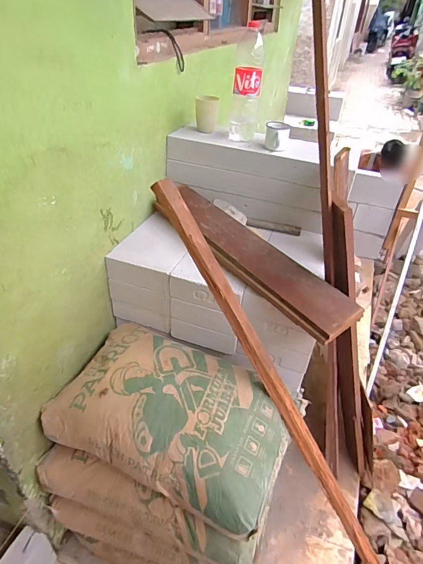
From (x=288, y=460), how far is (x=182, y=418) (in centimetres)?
97.4

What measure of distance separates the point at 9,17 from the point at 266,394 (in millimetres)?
901

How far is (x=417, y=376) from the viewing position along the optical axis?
2.120 metres

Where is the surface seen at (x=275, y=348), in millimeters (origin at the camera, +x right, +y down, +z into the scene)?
(178, 186, 1049)

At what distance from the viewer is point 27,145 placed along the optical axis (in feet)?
2.320

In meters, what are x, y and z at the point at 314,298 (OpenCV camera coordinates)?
(0.238, 0.037, 0.864)

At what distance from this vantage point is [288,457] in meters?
1.605

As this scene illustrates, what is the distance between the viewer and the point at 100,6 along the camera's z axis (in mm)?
811

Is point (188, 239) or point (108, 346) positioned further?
point (108, 346)

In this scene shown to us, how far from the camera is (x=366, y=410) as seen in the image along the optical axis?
3.967 ft

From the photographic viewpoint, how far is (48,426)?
0.930m

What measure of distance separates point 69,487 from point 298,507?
0.963 metres

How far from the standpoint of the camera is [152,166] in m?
1.212

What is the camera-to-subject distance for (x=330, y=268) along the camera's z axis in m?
0.903

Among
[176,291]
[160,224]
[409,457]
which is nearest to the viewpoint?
[176,291]

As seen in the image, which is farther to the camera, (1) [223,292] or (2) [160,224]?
(2) [160,224]

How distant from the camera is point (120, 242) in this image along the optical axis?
112.8cm

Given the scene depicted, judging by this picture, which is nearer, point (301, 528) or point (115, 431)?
point (115, 431)

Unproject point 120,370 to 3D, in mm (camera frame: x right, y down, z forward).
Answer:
(-226, 221, 932)

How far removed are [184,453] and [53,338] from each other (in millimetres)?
427

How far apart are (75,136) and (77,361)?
598mm

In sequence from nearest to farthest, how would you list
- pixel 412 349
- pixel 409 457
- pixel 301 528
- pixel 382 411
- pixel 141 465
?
pixel 141 465 < pixel 301 528 < pixel 409 457 < pixel 382 411 < pixel 412 349

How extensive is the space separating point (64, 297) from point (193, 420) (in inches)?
17.16
